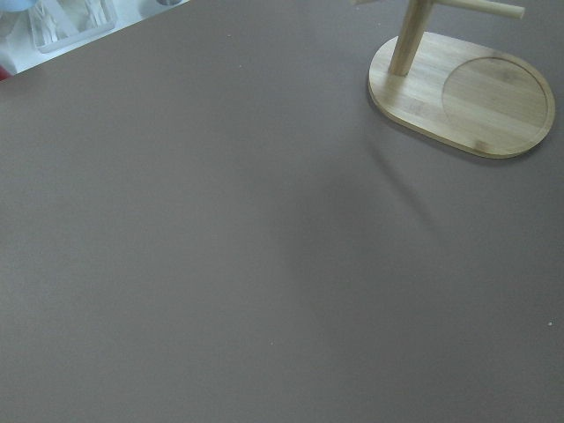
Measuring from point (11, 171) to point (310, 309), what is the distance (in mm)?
393

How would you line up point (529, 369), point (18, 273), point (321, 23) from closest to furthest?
1. point (529, 369)
2. point (18, 273)
3. point (321, 23)

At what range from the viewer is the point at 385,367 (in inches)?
16.06

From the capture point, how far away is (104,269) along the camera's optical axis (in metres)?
0.452

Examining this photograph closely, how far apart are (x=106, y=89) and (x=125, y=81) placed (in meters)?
0.026

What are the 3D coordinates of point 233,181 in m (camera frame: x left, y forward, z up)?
(0.057, 0.475, 0.038)

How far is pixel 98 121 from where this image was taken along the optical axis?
50.7 centimetres

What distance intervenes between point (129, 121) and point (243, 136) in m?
0.144

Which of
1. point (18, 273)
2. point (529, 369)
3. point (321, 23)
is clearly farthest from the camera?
point (321, 23)

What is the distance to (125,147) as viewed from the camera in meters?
0.494

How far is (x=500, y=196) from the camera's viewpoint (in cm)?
45.3

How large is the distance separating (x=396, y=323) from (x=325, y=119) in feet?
0.806

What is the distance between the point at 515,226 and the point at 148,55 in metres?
0.488

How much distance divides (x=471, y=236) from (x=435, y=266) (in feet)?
0.173

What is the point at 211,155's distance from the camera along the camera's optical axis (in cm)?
48.5

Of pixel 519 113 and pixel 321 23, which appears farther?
pixel 321 23

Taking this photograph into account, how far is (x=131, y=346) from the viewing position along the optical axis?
1.396 feet

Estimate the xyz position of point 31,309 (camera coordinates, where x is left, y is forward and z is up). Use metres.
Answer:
(0.271, 0.441, -0.103)

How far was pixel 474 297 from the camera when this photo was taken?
42.3 centimetres

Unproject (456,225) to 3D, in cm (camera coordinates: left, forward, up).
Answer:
(-19.0, 44.6, -1.2)

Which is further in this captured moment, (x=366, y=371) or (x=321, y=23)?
(x=321, y=23)

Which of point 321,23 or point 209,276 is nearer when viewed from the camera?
point 209,276

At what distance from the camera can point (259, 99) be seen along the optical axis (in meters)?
0.504
